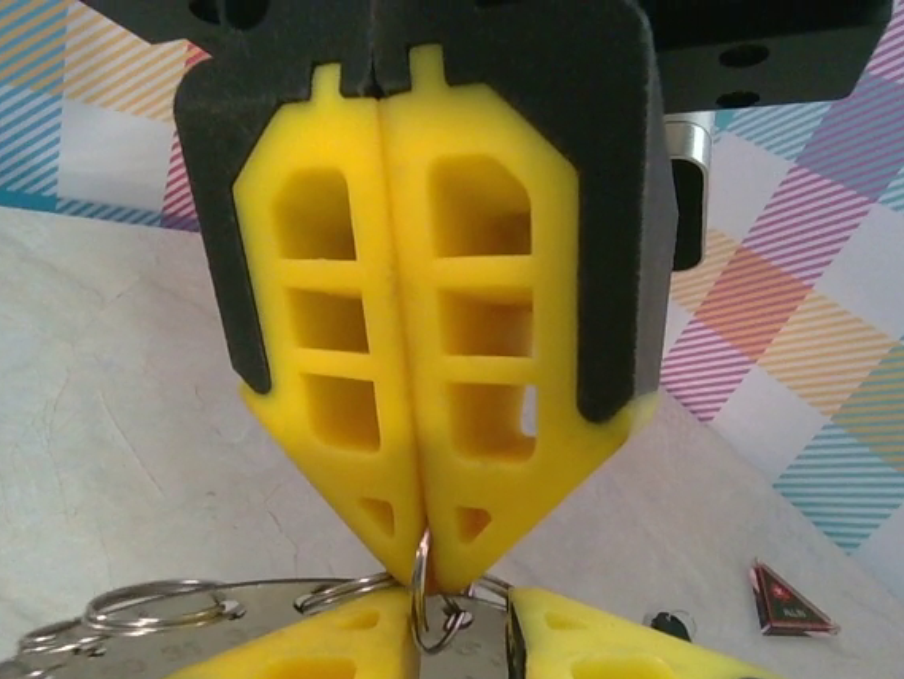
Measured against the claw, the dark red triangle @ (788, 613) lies right.
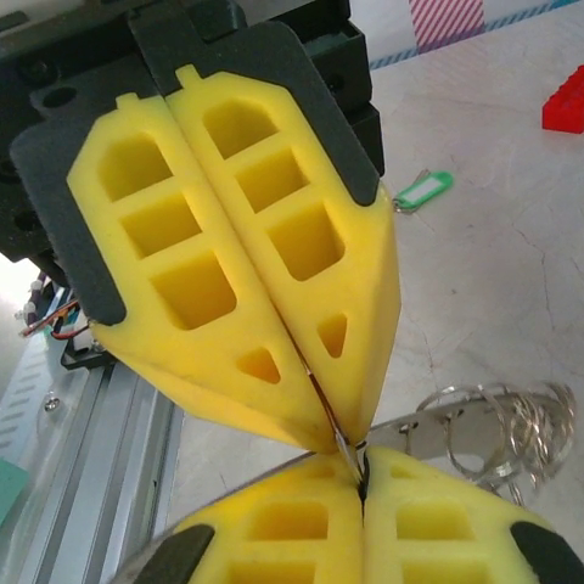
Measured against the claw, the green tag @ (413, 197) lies right.
